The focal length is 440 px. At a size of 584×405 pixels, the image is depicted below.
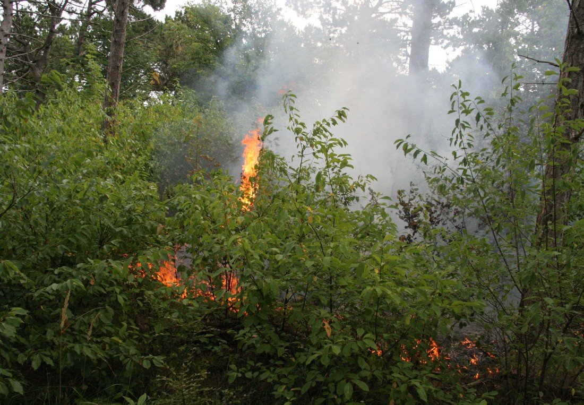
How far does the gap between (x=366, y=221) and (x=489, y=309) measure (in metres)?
4.09

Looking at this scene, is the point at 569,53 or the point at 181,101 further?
the point at 181,101

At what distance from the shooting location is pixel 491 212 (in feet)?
12.1

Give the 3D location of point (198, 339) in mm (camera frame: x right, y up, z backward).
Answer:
(-873, -1277, -4141)

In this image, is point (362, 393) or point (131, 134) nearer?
point (362, 393)

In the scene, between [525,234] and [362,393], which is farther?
[525,234]

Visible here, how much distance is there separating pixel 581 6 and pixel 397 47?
514 inches

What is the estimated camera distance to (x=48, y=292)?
11.0 ft

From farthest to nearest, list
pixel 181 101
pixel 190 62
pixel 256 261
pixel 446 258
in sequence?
pixel 190 62 → pixel 181 101 → pixel 446 258 → pixel 256 261

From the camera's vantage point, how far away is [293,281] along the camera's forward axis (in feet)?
10.7

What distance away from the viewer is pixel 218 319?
14.1ft

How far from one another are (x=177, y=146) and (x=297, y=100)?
8271 millimetres

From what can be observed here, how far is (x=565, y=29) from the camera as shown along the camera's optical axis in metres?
14.9

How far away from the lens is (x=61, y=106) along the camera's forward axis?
8172 mm

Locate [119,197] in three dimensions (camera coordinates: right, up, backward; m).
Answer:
(-1.43, 0.04, -3.69)

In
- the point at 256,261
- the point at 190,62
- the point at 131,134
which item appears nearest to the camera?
the point at 256,261

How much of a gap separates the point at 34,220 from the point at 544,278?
3.81 meters

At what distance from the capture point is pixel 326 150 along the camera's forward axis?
376 cm

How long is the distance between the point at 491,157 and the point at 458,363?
192 cm

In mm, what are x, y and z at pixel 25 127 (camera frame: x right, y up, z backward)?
(-2093, 587, -3484)

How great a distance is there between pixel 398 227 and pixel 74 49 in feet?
47.7

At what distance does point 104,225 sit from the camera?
371 cm

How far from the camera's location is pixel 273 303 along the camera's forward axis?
3.35m
